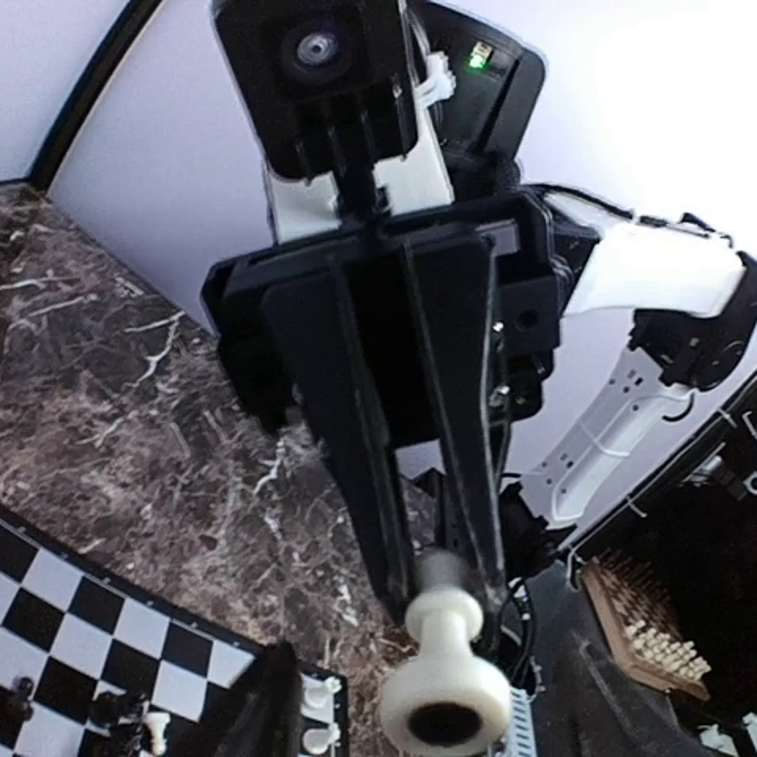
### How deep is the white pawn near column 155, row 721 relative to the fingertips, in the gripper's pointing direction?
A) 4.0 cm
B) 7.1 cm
B)

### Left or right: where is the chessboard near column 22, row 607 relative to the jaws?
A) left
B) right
A)

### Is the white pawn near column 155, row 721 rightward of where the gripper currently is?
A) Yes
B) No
B)

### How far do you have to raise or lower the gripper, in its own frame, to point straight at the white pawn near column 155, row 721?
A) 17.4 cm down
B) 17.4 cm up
A)

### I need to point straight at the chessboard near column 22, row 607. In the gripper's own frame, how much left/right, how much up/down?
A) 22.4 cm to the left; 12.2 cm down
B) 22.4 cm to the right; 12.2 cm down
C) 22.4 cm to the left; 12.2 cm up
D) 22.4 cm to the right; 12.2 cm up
A)

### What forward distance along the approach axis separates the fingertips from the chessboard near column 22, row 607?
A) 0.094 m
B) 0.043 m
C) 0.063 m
A)

